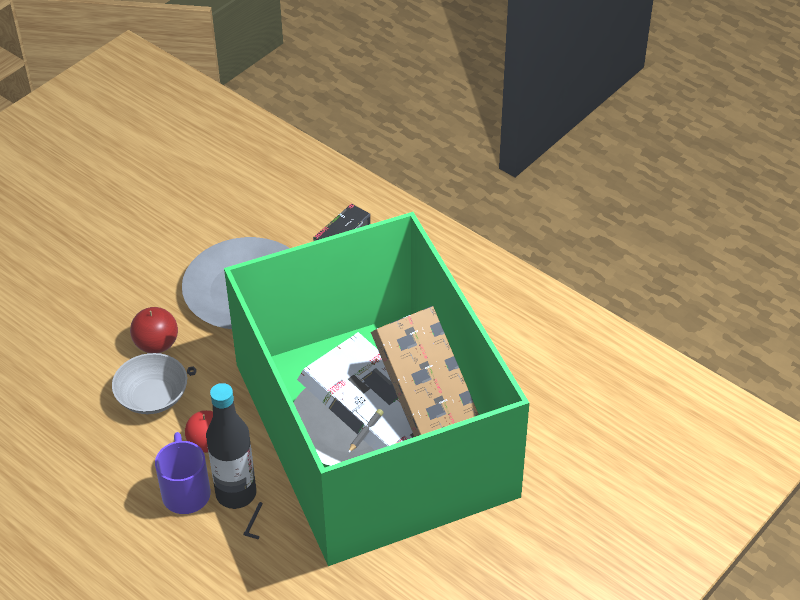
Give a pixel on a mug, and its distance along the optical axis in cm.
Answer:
(182, 476), 228.0 cm

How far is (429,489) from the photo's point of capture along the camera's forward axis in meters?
2.144

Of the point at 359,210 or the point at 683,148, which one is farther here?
the point at 683,148

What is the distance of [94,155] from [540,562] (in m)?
1.127

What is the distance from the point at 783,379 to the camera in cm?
341.4

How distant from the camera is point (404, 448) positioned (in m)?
2.051

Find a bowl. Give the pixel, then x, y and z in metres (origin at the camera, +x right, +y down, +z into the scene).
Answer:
(149, 383), at (-0.387, 0.129, 2.399)

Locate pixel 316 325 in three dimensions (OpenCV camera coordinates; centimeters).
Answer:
(-13.0, 4.0, 242.6)

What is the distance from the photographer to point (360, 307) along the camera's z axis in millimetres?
2438

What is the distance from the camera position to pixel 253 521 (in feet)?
7.302

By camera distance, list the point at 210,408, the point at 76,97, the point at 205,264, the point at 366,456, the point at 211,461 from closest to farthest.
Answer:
the point at 366,456 → the point at 211,461 → the point at 210,408 → the point at 205,264 → the point at 76,97

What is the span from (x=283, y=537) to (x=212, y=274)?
529mm

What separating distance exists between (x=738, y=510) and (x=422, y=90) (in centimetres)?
207.9

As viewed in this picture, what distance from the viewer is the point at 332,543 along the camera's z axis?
7.026 ft

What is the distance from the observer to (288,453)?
2.212 m

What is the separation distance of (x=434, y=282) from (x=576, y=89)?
1.679 m

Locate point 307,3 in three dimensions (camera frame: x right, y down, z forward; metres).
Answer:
(-0.258, -0.828, 4.341)

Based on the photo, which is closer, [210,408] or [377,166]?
[210,408]

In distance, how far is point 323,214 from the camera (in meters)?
2.653
